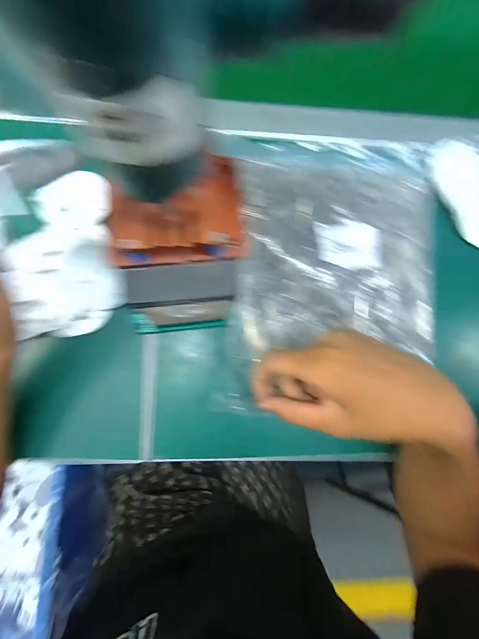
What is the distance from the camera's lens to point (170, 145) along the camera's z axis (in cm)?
9.4

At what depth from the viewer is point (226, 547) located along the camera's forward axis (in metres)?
0.37

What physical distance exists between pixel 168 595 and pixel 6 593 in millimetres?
492

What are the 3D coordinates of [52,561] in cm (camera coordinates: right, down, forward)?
(-26.2, 33.8, 40.0)

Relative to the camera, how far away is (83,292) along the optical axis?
277 millimetres

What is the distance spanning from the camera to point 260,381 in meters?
0.23

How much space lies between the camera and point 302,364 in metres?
0.20

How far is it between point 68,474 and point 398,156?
1.986 ft

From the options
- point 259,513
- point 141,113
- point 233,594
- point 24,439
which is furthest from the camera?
point 259,513

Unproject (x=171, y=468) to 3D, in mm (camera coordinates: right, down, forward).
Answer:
(-86, 190, 364)

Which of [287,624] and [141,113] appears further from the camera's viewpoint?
[287,624]

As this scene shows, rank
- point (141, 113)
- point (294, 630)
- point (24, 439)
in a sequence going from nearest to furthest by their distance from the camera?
point (141, 113), point (24, 439), point (294, 630)

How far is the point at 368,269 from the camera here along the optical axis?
10.61 inches

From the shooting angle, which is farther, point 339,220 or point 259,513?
point 259,513

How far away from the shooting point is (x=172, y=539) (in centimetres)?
36.5

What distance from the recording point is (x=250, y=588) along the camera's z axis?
0.34 metres

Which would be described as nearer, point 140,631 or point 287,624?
point 140,631

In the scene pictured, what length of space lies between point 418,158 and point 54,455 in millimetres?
497

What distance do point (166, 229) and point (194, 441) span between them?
0.21 m

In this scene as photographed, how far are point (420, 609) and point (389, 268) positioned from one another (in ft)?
1.03

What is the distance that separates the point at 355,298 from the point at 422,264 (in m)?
0.09

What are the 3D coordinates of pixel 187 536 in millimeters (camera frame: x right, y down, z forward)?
(-67, 280, 371)

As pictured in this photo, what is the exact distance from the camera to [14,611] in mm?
556
